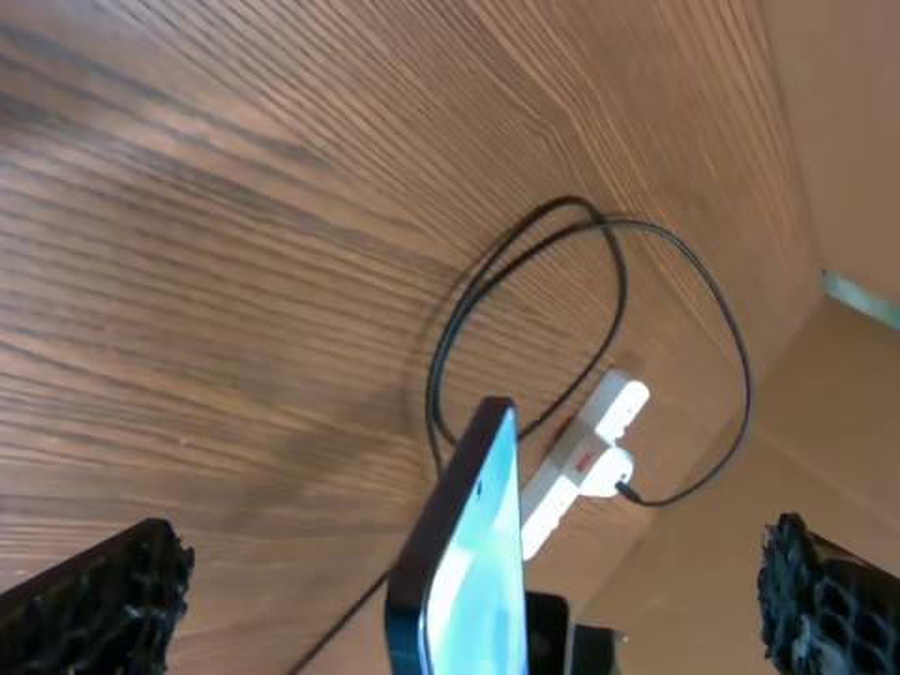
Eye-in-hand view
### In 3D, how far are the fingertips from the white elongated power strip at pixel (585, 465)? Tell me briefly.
Distance is 43.8 centimeters.

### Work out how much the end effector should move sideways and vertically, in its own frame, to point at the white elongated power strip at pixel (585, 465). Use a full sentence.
It's 8.8 centimeters right and 25.3 centimeters down in the gripper's frame.

